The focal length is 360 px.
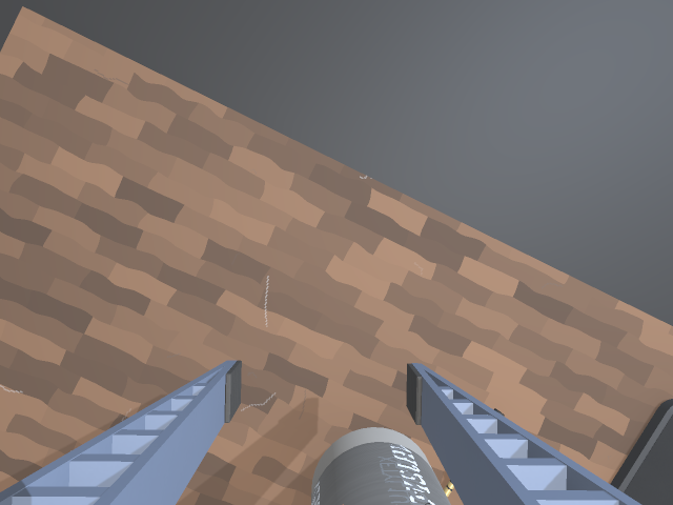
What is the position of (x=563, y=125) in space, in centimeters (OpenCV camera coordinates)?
(12.6, -7.1, 20.2)

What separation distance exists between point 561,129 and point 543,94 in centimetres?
2.2

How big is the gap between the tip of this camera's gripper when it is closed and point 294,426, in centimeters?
6.8

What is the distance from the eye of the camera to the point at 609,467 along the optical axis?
20.5 centimetres

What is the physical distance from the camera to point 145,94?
0.617ft

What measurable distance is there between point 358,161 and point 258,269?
0.08 metres

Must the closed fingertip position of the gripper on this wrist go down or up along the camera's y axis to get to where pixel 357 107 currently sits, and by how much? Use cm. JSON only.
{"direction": "up", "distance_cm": 13.0}

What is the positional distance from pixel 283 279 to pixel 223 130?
0.277 ft

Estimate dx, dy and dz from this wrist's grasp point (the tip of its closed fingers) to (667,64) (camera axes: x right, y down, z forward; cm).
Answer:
(19.1, -15.8, 6.0)

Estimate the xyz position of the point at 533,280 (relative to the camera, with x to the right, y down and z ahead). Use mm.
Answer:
(109, 15, 201)

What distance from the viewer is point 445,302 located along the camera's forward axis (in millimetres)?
198

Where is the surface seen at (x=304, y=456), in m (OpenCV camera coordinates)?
(-0.017, 0.110, 0.196)

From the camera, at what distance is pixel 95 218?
0.19 m

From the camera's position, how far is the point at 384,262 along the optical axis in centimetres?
19.6

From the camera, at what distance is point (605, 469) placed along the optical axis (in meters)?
0.20

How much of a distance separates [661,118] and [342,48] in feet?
0.60

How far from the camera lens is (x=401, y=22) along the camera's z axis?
0.20 meters

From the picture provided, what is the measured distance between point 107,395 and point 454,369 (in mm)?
185

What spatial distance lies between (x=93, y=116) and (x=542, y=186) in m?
0.24

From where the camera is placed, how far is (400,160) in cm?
19.7

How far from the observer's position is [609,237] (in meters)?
0.20

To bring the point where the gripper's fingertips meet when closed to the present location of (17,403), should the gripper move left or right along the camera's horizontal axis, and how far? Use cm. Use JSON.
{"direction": "left", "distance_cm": 16.0}
